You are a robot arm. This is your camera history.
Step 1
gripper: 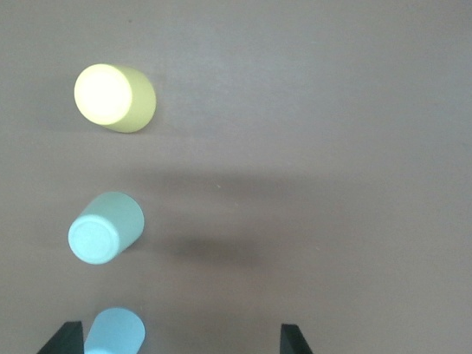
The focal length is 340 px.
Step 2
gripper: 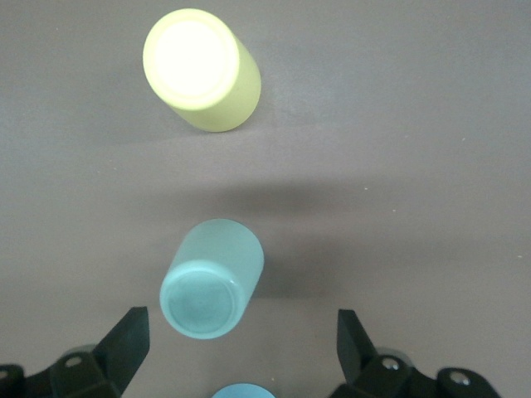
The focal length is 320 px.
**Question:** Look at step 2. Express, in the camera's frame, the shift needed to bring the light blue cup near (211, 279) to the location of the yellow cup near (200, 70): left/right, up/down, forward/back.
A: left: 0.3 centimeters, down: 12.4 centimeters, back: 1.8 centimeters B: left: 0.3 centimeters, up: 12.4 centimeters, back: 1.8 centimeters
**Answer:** B: left: 0.3 centimeters, up: 12.4 centimeters, back: 1.8 centimeters

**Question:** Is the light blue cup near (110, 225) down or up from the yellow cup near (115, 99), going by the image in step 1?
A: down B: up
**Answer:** A: down

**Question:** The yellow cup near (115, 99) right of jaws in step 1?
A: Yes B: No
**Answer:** B: No

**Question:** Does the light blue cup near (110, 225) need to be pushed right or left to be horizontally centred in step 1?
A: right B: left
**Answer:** A: right

